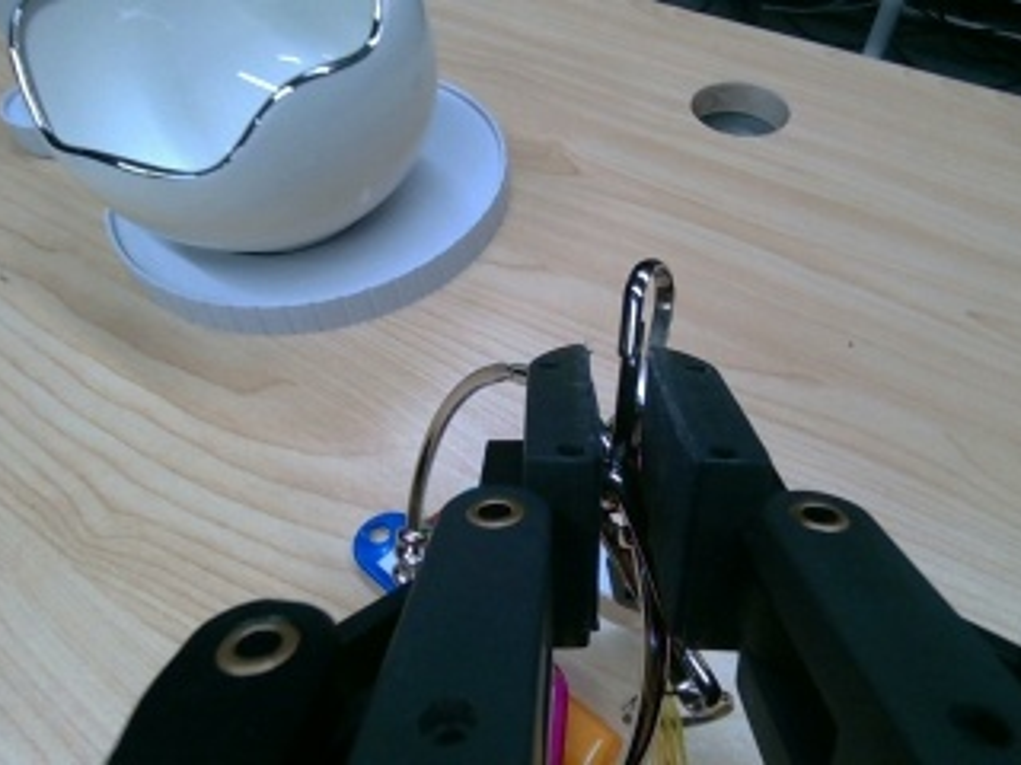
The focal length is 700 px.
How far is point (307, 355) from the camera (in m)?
0.25
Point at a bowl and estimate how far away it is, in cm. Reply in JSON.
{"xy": [231, 113], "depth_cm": 28.3}
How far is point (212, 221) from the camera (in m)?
0.22
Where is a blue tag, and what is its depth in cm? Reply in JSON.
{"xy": [374, 537], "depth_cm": 20.2}
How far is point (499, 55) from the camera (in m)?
0.38
